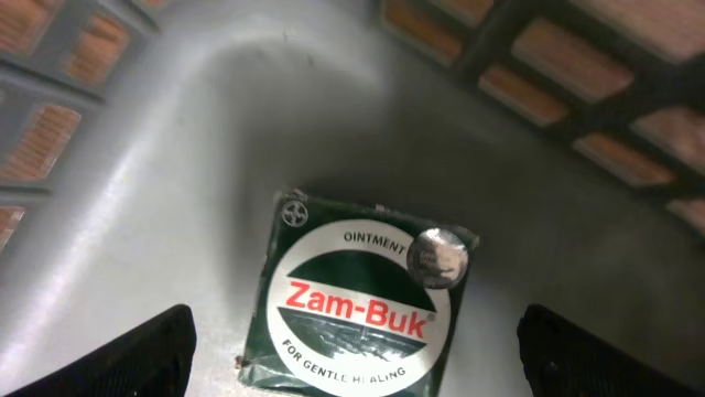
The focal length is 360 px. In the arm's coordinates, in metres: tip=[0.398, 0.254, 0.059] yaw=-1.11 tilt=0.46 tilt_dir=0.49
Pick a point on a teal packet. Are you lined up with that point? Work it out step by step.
Teal packet: at (364, 280)
Going straight down, the gripper lands at: (352, 311)
Gap right in the image ≈ 0.004 m
Gap up in the image ≈ 0.009 m
Image right, in the arm's axes = (cos(yaw), sin(yaw)) = (cos(-1.11), sin(-1.11)) = (0.445, -0.896)
Image up, in the arm's axes = (-sin(yaw), cos(yaw)) = (0.896, 0.445)
Move = gap right · image right + gap up · image up = 0.004 · (0.445, -0.896) + 0.009 · (0.896, 0.445) = (0.010, 0.000) m
Goal = tip + move = (0.398, 0.254) + (0.010, 0.000) = (0.408, 0.254) m
Distance to move = √(0.010² + 0.000²) = 0.010 m
Lined up (within 0.02 m)? 0.010 < 0.02, so yes
